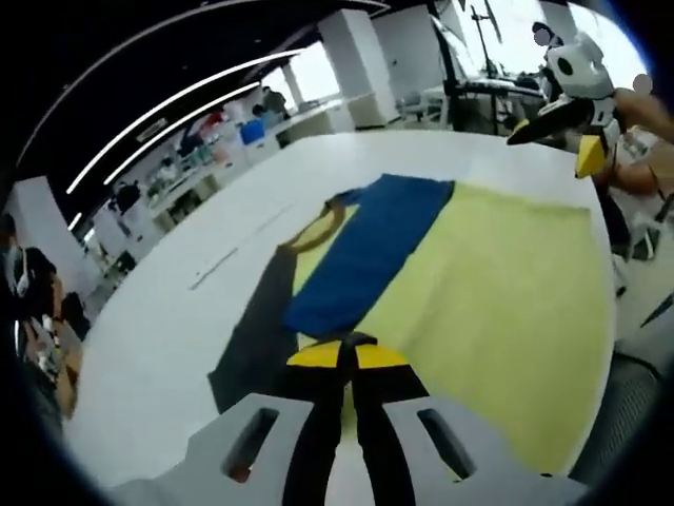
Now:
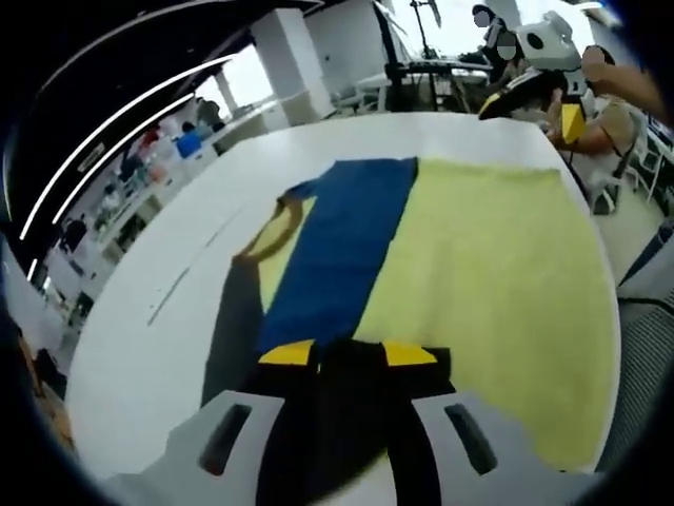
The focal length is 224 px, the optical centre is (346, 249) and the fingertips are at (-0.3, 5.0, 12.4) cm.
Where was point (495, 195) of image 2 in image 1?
[520, 226]
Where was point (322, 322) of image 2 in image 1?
[335, 312]
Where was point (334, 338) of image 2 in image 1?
[339, 325]
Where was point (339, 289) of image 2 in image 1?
[356, 288]
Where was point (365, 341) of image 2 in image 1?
[365, 333]
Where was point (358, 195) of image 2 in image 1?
[394, 209]
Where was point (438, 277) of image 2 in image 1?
[441, 293]
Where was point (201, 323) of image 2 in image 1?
[237, 296]
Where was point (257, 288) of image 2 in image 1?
[292, 275]
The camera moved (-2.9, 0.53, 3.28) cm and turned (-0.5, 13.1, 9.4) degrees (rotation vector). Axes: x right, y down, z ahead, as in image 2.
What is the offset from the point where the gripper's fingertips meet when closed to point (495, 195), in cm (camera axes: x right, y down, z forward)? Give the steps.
Same point in image 1: (520, 226)
Lens distortion: too large to triangulate
Estimated depth ≈ 22.4 cm
Right of the camera ≈ 18.2 cm
Down from the camera ≈ -6.6 cm
Offset = (right, down, depth) - fingertips = (18.2, -6.6, 22.4) - (-0.3, 5.0, 12.4) = (18.5, -11.6, 10.0) cm
Would closing now pinch that exact spot? no
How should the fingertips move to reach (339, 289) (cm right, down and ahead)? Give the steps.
Same point in image 1: (356, 288)
Lens distortion: small
Without the rotation = (356, 288) rotated by (0.5, -13.1, -9.4) degrees = (311, 289)
Disparity in x = 311 - 339 = -28 px
Pixels from centre = 311 - 346 = -35 px
Depth = (focal length * move right - pixels from centre * move ahead) / disparity = (224 * (-2.9) - (-35) * 3.28) / (-28) = (-649.6 - (-114.8)) / (-28) = -534.8 / (-28) = 19.1 cm
Right of the camera = (x - centre x) * depth / focal length = (339 - 346) * 19.1 / 224 = -0.6 cm
Down from the camera = (y - centre y) * depth / focal length = (289 - 249) * 19.1 / 224 = 3.4 cm
Offset = (right, down, depth) - fingertips = (-0.6, 3.4, 19.1) - (-0.3, 5.0, 12.4) = (-0.3, -1.6, 6.7) cm
Would closing now pinch that exact spot? no
